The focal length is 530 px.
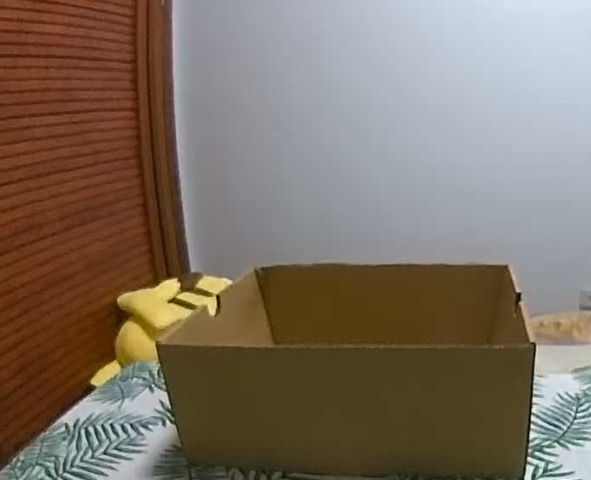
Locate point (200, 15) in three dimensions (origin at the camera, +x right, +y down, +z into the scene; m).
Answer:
(-0.490, -1.051, 2.305)

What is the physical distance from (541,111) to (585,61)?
283mm

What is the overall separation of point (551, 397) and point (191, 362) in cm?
36.2

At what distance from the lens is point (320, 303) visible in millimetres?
627

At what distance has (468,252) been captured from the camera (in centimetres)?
212.3

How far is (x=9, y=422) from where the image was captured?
0.879 meters

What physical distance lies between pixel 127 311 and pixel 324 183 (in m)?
1.245

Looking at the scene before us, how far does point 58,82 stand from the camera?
1057 mm

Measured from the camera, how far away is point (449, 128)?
80.44 inches

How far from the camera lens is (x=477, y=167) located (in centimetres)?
203.7

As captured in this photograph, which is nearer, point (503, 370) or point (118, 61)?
point (503, 370)

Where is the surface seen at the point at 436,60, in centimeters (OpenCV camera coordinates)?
(52.5, -74.0, 200.4)

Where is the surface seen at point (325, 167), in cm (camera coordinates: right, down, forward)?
(11.8, -30.8, 225.5)

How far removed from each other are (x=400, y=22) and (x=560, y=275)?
1251 millimetres

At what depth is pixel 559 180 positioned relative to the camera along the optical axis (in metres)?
1.930

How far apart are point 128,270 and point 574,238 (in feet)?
5.534

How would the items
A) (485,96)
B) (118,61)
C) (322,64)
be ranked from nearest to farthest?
1. (118,61)
2. (485,96)
3. (322,64)

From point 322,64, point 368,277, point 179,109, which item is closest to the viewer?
point 368,277

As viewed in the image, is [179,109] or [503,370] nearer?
[503,370]

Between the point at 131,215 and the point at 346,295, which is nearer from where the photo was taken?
the point at 346,295

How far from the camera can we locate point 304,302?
2.078 feet

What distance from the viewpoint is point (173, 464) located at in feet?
1.499

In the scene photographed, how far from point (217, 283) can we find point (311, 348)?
1039 mm
